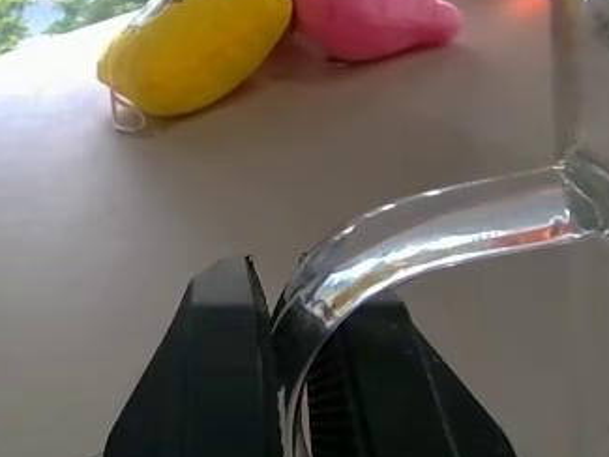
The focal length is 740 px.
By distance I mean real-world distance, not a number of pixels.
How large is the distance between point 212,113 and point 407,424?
11.53 inches

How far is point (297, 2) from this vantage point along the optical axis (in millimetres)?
370

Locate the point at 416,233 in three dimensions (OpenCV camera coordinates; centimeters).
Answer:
(1.2, 0.0, 8.3)

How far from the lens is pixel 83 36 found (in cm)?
49.7

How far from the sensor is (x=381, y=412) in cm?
6.9

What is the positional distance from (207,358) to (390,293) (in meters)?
0.022

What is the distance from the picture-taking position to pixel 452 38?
0.377m

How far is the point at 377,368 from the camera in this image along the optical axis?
7.3cm

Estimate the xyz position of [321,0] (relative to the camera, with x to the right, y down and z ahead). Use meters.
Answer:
(0.008, -0.110, 0.360)

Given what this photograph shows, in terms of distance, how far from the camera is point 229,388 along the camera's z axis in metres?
0.068

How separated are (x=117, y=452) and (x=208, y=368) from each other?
0.011 m

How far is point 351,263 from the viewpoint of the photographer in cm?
8.2

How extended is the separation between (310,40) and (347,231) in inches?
13.41

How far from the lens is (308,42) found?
0.411 m

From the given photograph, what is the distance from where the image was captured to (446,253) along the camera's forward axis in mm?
83

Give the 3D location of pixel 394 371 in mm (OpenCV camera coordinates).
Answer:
(8, 13, 73)
